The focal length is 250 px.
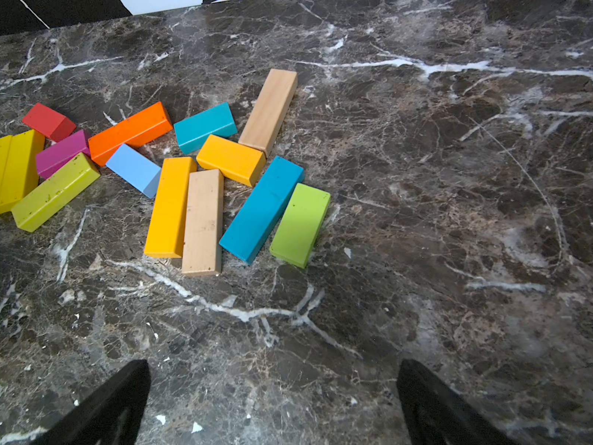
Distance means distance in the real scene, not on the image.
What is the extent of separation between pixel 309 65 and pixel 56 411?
377mm

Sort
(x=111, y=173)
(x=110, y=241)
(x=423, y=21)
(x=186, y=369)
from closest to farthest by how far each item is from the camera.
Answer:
(x=186, y=369), (x=110, y=241), (x=111, y=173), (x=423, y=21)

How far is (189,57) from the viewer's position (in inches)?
12.00

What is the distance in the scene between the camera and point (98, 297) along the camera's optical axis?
0.675 ft

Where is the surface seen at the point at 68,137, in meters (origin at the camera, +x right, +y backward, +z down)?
(-0.258, -0.258, -0.089)

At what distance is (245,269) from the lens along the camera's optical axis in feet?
0.680

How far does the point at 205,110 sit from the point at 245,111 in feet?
0.158

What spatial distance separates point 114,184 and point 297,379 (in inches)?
9.92

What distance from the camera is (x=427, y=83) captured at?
0.260 m

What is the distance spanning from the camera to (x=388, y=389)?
172 mm

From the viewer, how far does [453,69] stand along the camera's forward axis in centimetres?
26.3

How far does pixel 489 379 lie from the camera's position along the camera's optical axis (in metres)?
0.172

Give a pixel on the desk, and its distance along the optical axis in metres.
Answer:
(457, 193), 0.218 metres

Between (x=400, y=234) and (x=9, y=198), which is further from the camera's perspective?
(x=9, y=198)

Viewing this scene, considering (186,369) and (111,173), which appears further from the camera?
(111,173)

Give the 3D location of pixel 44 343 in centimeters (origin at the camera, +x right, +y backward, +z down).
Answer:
(-22.2, -19.4, 9.9)

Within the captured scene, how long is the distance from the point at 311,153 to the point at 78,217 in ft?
0.808

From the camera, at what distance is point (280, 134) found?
0.252m
